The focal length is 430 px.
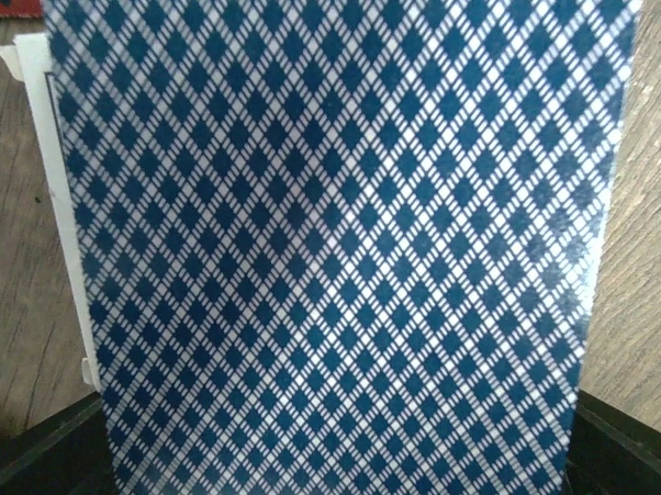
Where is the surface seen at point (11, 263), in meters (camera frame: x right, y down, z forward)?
(-0.074, 0.004, 0.098)

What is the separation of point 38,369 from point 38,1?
0.082 m

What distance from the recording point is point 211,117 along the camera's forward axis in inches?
1.88

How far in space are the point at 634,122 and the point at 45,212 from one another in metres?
0.122

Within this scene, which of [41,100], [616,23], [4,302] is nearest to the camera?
[616,23]

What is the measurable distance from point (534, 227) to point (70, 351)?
0.345 ft

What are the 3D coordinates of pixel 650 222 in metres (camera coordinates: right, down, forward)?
(0.064, -0.005, 0.084)

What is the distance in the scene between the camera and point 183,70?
0.047 meters

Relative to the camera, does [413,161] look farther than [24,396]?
No

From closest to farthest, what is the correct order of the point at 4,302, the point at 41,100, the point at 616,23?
1. the point at 616,23
2. the point at 41,100
3. the point at 4,302

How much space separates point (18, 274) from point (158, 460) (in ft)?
0.214

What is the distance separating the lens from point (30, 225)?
0.096m

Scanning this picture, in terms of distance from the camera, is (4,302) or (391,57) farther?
(4,302)

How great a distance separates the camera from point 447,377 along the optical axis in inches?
2.14

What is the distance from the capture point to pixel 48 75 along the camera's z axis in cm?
6.8

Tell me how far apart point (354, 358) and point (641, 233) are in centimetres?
6.9

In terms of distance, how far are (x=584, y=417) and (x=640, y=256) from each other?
0.120 feet

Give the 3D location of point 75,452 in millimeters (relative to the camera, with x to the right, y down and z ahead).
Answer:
(-40, 32, 67)

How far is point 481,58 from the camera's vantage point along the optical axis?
0.145ft

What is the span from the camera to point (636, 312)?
0.293 feet

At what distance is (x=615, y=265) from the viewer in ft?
0.286

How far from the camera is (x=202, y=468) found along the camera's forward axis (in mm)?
62

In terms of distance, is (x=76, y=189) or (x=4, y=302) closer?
(x=76, y=189)
